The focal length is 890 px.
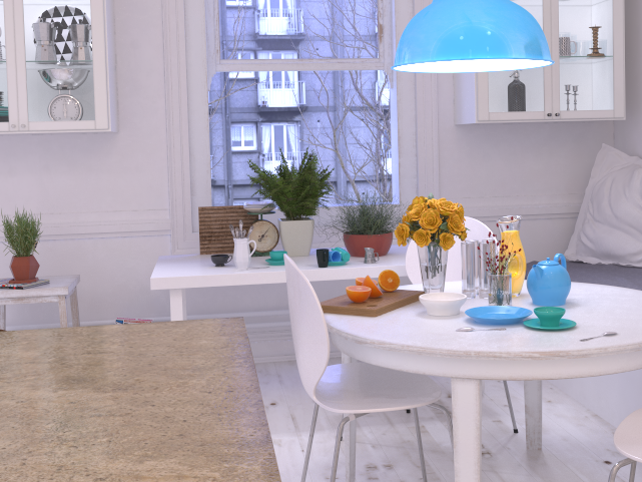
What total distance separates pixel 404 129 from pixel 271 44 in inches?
33.9

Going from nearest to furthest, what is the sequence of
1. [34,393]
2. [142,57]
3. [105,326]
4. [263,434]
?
[263,434] < [34,393] < [105,326] < [142,57]

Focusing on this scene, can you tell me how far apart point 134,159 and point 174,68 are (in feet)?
1.70

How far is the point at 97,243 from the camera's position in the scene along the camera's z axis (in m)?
4.67

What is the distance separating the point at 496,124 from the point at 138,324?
3585mm

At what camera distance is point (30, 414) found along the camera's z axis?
1.11 meters

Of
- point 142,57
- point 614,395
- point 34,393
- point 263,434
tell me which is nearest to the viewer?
point 263,434

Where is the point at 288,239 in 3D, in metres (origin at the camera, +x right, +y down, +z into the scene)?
(-0.15, -0.01, 4.21)

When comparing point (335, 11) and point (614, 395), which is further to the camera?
point (335, 11)

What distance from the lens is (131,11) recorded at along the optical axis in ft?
15.0

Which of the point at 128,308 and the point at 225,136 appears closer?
the point at 128,308

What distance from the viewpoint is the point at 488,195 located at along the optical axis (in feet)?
16.1

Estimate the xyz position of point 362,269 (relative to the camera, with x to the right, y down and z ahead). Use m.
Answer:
(0.18, 0.12, 3.83)

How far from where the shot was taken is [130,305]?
4.73m

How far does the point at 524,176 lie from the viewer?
4.93 metres

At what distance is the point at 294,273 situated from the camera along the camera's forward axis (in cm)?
246

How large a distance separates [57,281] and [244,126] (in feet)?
13.0

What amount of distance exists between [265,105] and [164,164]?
346 centimetres

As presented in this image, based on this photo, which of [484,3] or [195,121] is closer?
[484,3]

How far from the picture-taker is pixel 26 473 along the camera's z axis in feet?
3.00

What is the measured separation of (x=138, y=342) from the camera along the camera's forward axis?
1489 mm

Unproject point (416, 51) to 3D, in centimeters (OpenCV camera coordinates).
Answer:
(31, -62, 289)

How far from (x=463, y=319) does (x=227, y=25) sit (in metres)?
2.73
